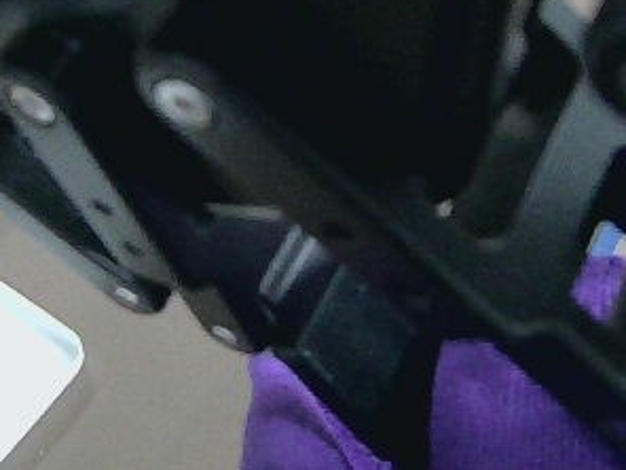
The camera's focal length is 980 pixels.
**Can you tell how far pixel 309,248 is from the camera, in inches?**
5.5

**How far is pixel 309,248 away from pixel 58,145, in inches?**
1.7

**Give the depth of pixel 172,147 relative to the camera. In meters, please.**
0.114

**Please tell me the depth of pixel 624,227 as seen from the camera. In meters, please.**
0.125

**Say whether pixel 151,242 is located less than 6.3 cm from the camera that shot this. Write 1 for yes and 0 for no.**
0

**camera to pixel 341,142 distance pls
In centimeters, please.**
9.2

